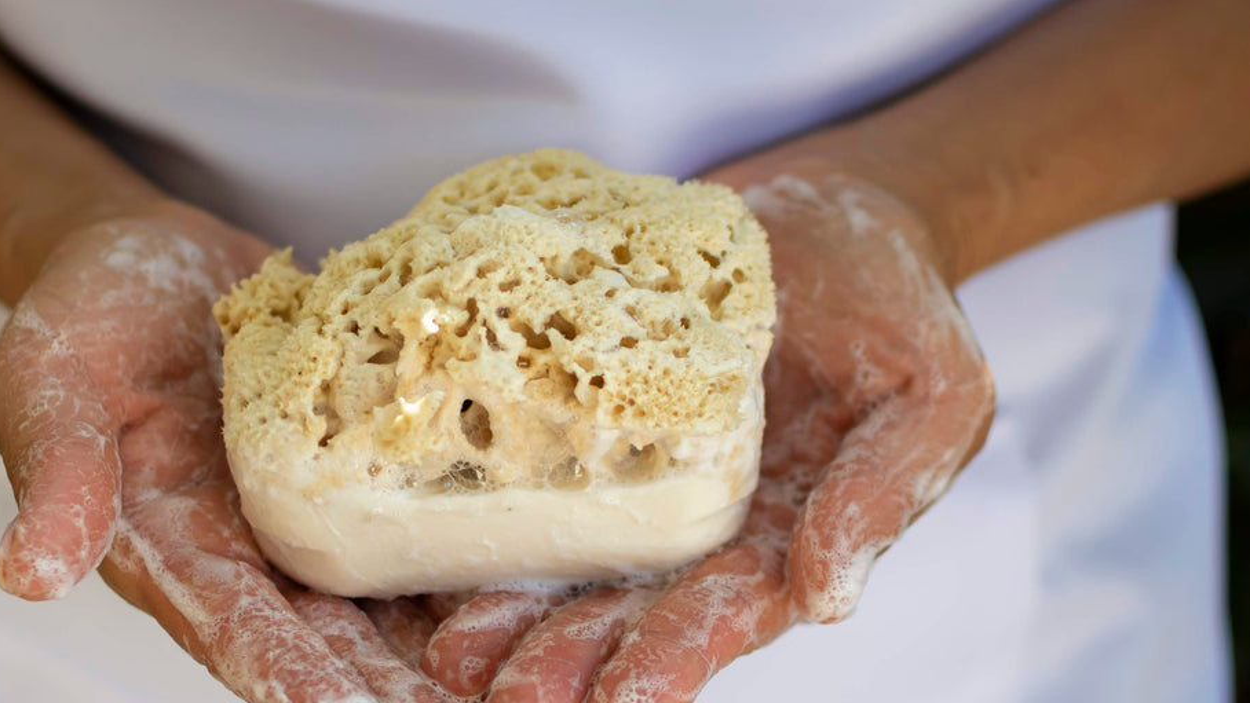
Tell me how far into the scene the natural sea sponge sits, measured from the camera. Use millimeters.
380 mm

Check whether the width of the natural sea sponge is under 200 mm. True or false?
true

